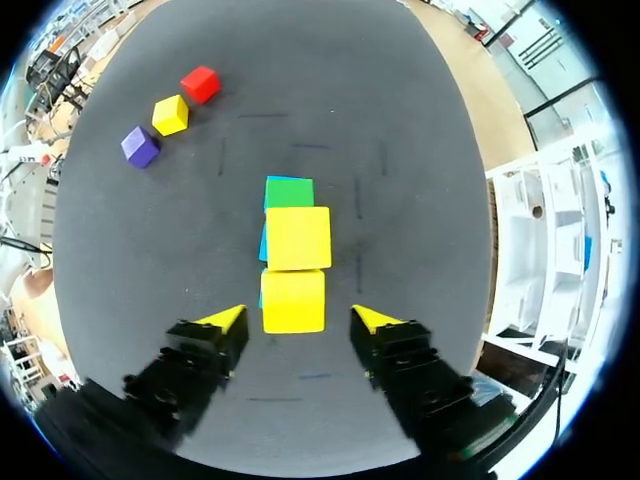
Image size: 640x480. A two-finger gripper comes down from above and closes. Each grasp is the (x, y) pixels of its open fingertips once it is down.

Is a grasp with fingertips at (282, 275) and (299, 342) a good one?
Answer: No

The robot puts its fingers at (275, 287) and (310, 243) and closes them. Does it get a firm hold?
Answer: No

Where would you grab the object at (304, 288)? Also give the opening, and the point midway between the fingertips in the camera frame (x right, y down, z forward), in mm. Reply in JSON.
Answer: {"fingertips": [[250, 264], [337, 267]], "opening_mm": 53, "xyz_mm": [-8, 20, 127]}

